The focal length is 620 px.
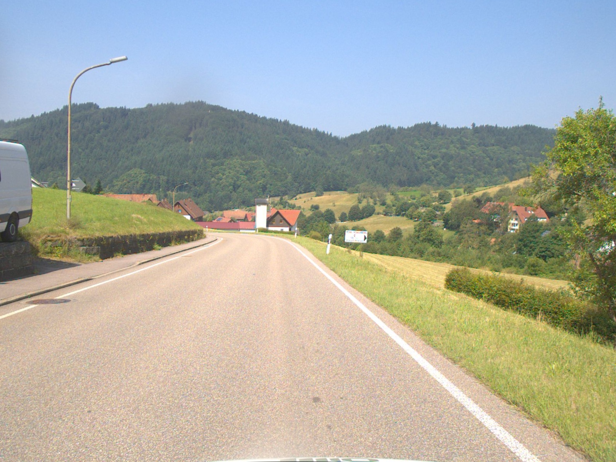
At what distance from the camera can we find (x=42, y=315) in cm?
1043

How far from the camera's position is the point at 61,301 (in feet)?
39.7

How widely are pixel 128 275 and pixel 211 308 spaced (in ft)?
27.2

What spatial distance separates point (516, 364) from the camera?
649 centimetres

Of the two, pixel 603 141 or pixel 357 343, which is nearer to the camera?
pixel 357 343

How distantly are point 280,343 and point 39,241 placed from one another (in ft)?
53.0

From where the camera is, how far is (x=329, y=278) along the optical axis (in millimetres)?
17856

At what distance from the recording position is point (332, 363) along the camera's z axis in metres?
7.03

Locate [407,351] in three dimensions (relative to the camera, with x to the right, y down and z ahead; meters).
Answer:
(1.21, 1.40, 7.60)

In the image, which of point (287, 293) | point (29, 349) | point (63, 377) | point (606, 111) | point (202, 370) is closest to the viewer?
point (63, 377)

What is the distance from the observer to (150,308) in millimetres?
11213

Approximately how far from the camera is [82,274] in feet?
59.1

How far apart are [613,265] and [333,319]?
12.9 m

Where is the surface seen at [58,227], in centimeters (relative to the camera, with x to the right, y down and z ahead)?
(-911, -11, 2255)

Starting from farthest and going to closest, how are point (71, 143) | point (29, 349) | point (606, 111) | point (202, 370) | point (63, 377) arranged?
point (71, 143), point (606, 111), point (29, 349), point (202, 370), point (63, 377)

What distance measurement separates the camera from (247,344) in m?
7.96

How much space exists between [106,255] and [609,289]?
1794 cm

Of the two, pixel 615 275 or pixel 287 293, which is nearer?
pixel 287 293

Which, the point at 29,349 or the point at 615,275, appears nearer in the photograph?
the point at 29,349

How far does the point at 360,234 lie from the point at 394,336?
102ft

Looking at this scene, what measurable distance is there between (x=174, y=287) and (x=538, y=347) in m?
9.60

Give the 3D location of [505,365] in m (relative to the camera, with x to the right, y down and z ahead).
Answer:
(2.05, 1.33, 6.49)

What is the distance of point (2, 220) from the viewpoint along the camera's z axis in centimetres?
1593
